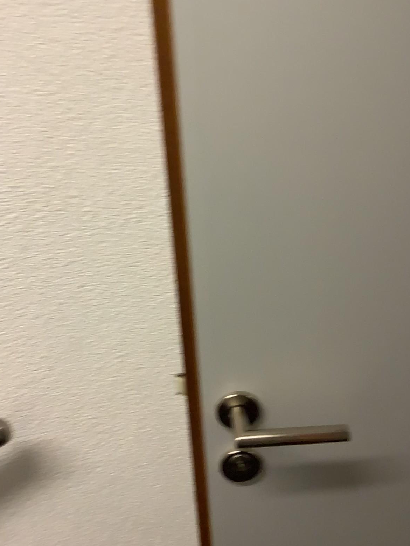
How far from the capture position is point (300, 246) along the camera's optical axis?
58 centimetres

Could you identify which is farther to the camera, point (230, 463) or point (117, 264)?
point (117, 264)

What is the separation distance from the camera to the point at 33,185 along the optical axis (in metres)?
0.79

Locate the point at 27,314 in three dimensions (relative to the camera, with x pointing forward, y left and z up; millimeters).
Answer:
(888, 283, -66)

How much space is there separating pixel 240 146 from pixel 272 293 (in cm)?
17

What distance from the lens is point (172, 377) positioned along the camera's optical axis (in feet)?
3.29

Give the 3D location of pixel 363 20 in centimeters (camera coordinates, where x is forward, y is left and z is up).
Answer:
(49, -14, 22)

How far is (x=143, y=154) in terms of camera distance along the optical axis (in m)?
0.80

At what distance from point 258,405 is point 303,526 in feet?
0.72

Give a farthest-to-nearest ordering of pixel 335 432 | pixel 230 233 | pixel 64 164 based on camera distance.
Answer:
1. pixel 64 164
2. pixel 335 432
3. pixel 230 233

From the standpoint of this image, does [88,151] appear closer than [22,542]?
Yes

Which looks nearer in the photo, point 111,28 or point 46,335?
point 111,28

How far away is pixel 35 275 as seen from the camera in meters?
0.86

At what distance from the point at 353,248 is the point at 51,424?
0.66m

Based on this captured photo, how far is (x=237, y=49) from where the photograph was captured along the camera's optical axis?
49cm

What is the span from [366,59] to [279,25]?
3.3 inches

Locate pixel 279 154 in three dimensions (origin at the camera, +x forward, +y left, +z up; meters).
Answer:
(0.54, -0.07, 0.11)

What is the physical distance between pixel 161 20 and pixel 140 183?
23cm

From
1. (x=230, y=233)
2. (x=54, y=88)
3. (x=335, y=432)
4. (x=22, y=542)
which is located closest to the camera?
(x=230, y=233)

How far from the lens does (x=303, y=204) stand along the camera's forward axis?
561mm

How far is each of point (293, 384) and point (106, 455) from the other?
516mm

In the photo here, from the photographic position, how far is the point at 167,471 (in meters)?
1.09

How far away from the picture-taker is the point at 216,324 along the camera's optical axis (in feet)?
2.06
